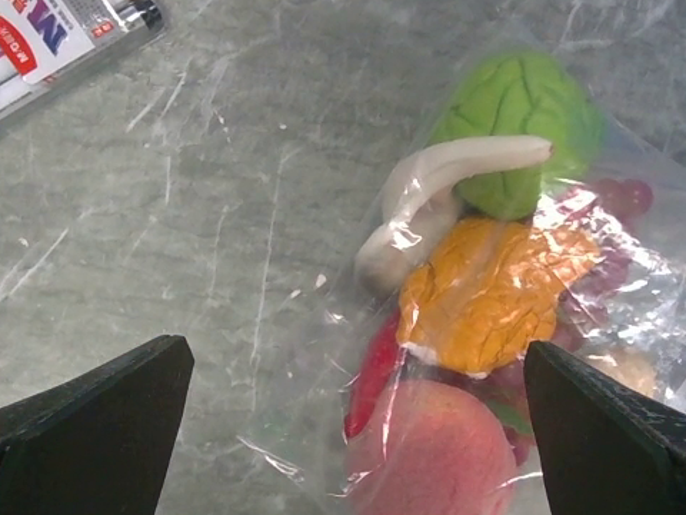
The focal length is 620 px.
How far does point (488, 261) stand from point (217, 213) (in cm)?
12.0

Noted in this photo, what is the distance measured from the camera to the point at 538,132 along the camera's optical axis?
0.237m

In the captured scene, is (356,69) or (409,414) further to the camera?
(356,69)

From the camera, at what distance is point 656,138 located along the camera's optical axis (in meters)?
0.316

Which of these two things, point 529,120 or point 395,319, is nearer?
point 529,120

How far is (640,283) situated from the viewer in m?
0.271

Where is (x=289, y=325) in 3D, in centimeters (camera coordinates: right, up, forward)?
(-2.4, -3.2, 28.8)

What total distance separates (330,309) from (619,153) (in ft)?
0.529

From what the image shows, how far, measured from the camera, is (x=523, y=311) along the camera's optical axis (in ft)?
0.810

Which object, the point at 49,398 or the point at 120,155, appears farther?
the point at 120,155

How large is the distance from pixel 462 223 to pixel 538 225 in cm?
3.1

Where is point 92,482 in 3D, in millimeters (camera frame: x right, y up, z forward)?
(-41, -37, 102)

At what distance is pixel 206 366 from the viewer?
0.282 m

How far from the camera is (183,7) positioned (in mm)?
270

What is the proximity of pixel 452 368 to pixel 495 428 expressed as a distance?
0.029 m

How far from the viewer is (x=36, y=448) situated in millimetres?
86

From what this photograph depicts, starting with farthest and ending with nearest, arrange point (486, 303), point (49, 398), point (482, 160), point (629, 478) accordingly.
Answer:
point (486, 303)
point (482, 160)
point (49, 398)
point (629, 478)

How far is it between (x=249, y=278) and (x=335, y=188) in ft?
0.187

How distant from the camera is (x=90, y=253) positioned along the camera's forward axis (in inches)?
10.64

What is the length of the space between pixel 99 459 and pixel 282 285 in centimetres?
18.3

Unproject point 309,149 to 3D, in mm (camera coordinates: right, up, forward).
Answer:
(-15, 49, 284)

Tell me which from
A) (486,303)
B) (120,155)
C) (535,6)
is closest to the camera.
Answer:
(486,303)

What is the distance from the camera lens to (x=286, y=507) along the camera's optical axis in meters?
0.293
